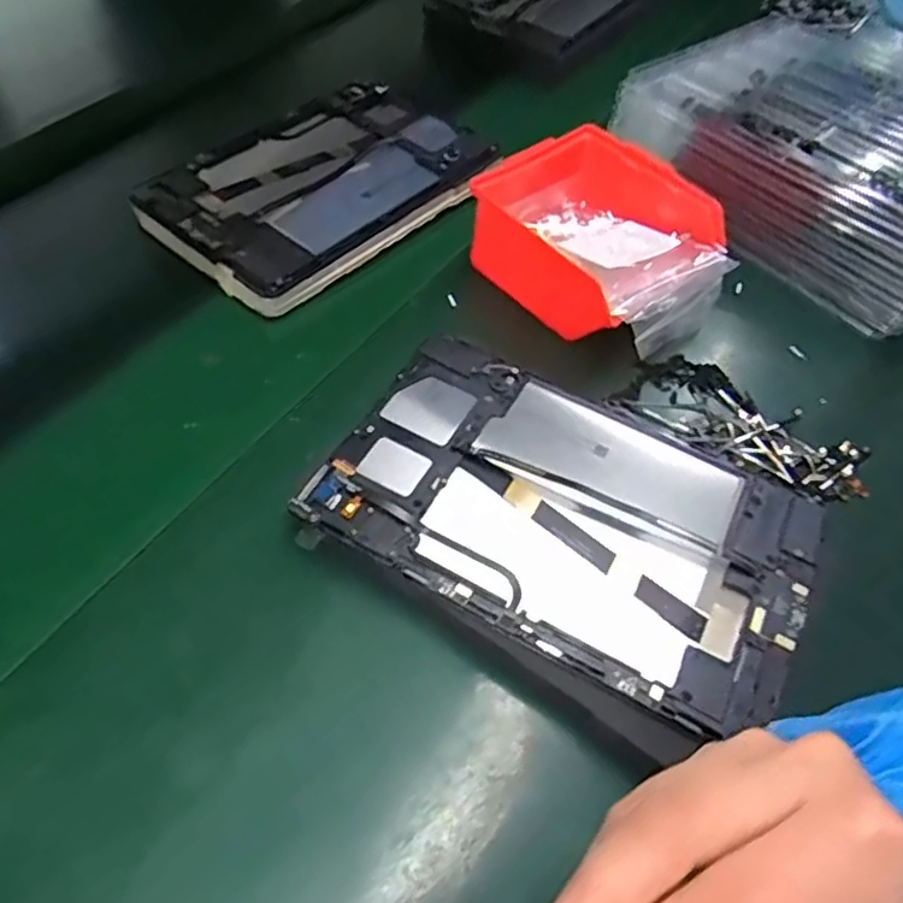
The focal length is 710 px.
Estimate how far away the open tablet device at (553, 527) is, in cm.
37.3
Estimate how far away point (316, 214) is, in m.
0.525
